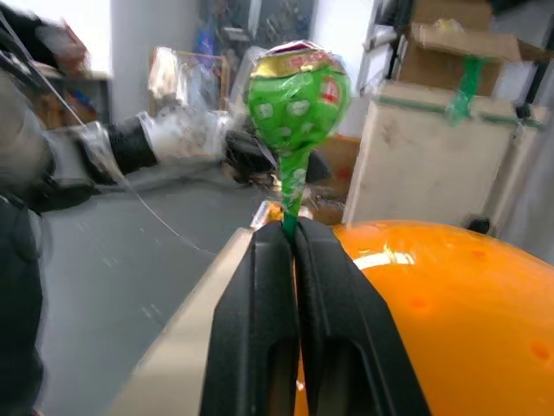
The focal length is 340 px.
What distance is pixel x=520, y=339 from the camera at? 10.9 centimeters
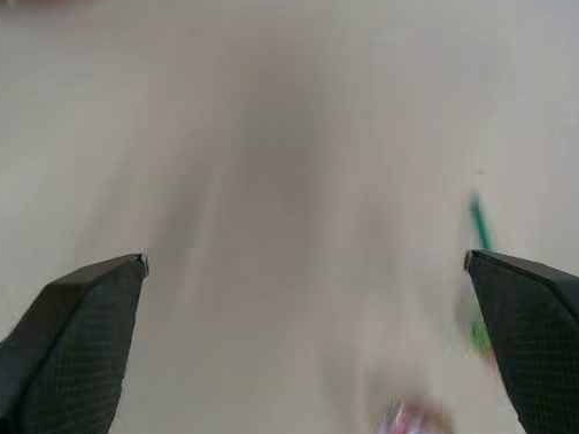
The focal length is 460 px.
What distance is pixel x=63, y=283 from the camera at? 7.6 centimeters
